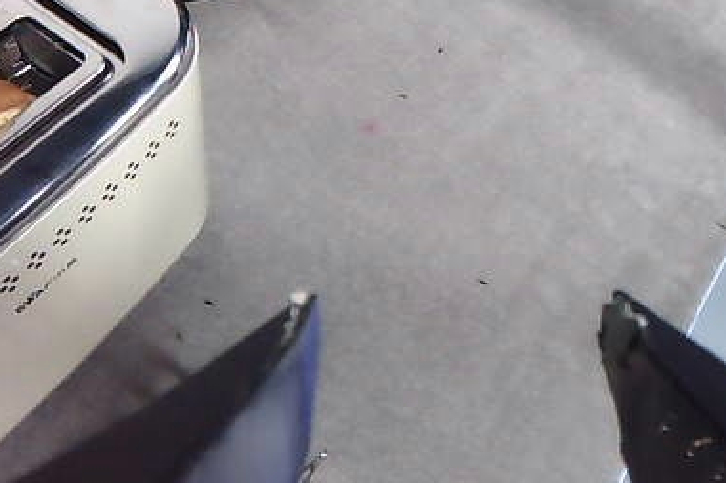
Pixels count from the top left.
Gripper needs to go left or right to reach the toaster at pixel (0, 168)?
left
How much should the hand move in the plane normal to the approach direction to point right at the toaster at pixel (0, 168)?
left: 7.0 inches, down: 2.1 inches
